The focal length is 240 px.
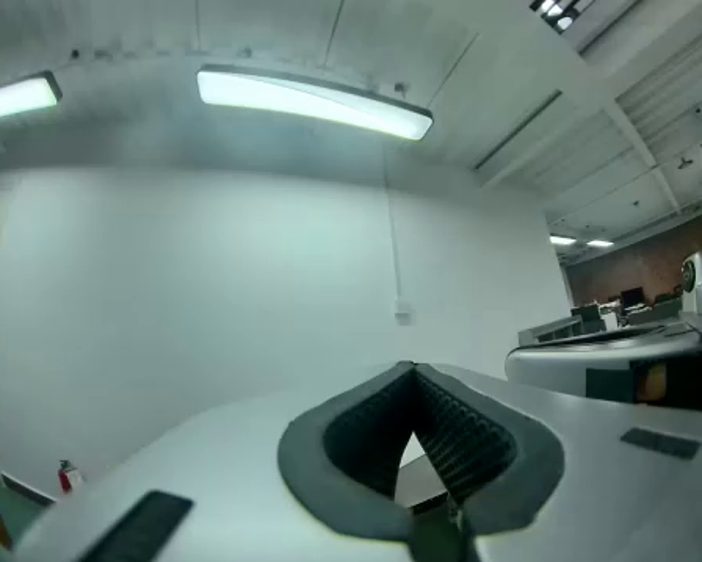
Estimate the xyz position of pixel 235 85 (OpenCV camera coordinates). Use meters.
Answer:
(-0.560, -0.826, 0.826)

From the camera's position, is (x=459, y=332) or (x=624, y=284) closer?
(x=459, y=332)

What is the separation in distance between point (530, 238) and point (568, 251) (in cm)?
363.4

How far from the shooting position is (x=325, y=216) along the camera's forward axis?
56.84 inches

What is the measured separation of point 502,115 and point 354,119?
113.3 centimetres

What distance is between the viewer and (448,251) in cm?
159.3

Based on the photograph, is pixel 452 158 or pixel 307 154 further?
pixel 452 158

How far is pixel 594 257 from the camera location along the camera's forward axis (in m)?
3.907

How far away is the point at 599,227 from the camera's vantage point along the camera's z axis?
121.80 inches

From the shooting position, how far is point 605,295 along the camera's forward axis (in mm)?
3684

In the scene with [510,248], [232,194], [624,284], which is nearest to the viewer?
[232,194]

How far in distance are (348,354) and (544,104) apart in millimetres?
2127

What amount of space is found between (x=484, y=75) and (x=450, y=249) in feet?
3.970

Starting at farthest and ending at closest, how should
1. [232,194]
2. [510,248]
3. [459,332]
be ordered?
[510,248] > [459,332] > [232,194]

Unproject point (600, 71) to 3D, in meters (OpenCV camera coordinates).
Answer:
(1.295, -1.134, 0.503)

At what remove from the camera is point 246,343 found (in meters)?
1.206

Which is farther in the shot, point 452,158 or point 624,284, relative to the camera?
point 624,284

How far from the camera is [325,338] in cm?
129.5

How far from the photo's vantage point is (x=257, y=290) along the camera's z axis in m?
1.274

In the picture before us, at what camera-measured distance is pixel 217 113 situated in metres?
1.330

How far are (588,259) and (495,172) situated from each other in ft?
16.761

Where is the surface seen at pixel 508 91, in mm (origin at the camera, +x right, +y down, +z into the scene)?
(964, -1230, 1001)

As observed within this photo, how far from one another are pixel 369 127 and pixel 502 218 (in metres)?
1.521
